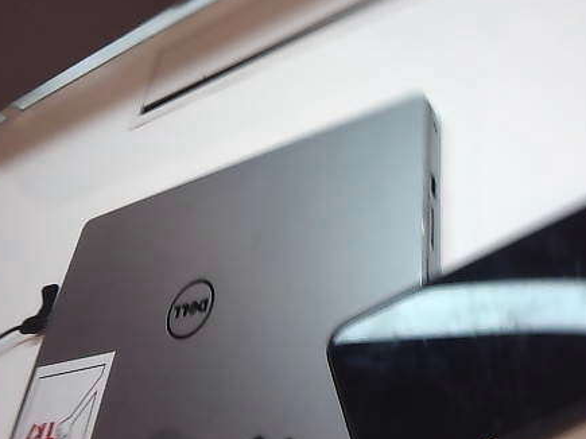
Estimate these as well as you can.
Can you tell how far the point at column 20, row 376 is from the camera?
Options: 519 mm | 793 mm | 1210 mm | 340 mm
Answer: 519 mm
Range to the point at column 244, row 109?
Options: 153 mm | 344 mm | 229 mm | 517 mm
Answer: 517 mm
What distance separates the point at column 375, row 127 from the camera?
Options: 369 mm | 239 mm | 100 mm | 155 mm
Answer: 369 mm
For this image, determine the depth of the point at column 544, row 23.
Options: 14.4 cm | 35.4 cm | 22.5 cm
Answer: 35.4 cm
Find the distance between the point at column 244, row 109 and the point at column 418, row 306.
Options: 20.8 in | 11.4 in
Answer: 11.4 in
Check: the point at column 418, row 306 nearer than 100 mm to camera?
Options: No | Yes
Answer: No
